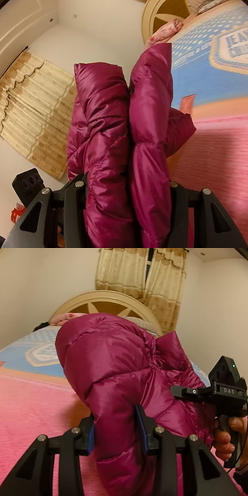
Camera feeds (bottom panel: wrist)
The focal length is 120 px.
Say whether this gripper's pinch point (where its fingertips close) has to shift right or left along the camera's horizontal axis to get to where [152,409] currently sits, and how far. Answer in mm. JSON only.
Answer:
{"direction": "right", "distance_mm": 43}

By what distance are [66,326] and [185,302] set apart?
2213 millimetres

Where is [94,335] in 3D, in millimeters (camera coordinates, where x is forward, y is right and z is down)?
(111, -29, -37)

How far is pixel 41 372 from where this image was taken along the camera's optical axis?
349mm

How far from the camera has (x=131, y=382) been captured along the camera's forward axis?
0.364ft

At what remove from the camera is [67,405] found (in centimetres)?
26.6

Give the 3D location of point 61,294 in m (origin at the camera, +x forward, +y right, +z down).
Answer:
(1.317, -0.948, -1.222)

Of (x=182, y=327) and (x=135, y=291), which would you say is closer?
(x=135, y=291)

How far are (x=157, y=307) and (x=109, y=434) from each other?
196.2cm

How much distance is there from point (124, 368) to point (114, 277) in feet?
6.114

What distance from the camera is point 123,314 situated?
63.20 inches

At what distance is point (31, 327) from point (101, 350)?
221.4 cm

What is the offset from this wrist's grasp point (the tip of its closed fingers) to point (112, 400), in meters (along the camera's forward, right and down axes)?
(-0.036, -0.001, -0.016)

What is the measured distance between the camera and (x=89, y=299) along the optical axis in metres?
1.410

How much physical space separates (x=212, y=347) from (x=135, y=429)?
1850mm

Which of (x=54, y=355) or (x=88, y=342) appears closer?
(x=88, y=342)

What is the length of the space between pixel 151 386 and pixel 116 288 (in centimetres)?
181.0

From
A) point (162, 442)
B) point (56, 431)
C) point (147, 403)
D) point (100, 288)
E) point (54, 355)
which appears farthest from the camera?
point (100, 288)

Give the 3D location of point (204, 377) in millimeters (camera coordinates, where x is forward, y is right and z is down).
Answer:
(697, 586, 34)

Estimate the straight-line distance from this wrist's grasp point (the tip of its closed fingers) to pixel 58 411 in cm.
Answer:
19.8

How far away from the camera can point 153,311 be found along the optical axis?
1.652 metres

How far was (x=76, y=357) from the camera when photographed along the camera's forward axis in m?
0.105

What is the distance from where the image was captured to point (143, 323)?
1507 millimetres

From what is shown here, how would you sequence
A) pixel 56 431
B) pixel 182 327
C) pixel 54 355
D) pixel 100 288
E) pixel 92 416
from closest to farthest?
pixel 92 416, pixel 56 431, pixel 54 355, pixel 100 288, pixel 182 327

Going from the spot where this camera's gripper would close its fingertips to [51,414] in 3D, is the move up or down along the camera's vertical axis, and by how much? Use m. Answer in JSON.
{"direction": "down", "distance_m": 0.062}

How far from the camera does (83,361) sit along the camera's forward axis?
101 mm

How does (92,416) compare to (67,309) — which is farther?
(67,309)
